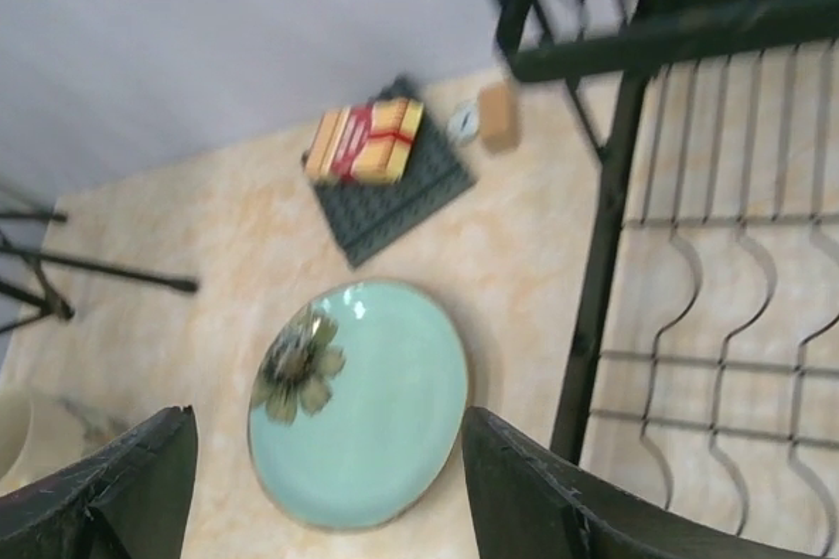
| gripper lateral delta to the beige mug at [30, 433] | Left 24.9 cm |
| the dish rack at [751, 401] L/R of the gripper | Right |
| approach-axis distance from the jaw tips to the mint-green plate at [347, 464] | 15.1 cm |
